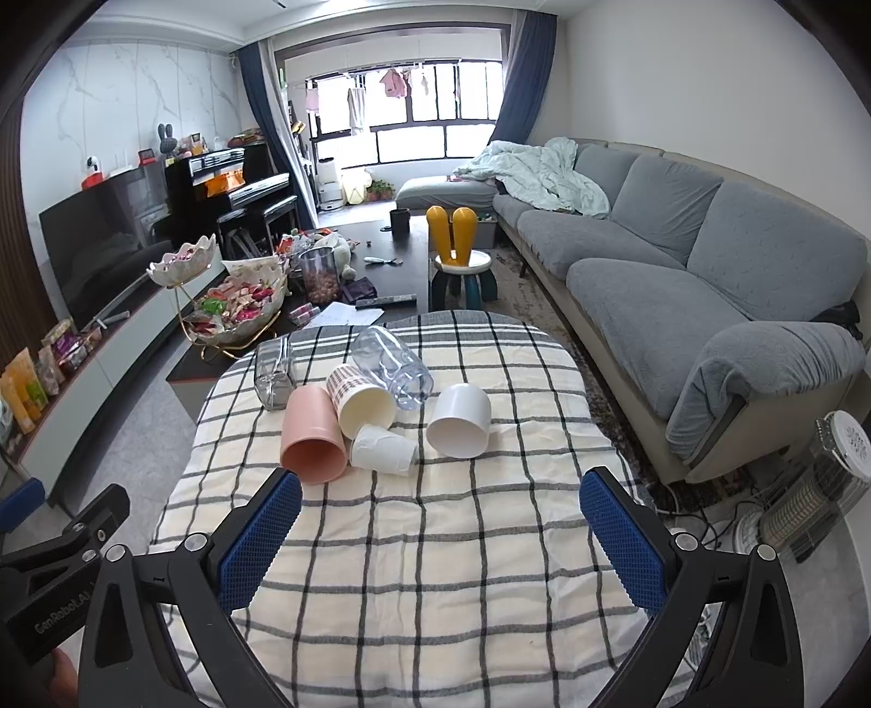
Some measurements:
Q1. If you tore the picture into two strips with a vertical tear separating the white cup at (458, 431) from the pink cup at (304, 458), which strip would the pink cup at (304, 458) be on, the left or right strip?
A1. Left.

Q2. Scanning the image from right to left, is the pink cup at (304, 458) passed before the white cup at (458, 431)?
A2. No.

